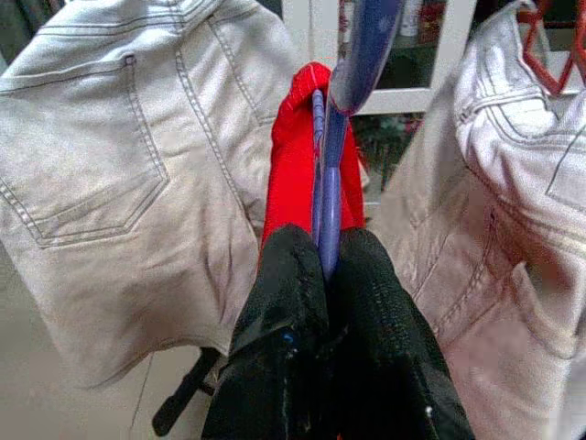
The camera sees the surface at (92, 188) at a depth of 14 in.
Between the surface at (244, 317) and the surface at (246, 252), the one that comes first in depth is the surface at (244, 317).
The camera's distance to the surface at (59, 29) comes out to 12 in.
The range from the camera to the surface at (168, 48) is 15 in.
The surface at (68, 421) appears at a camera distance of 34 in.
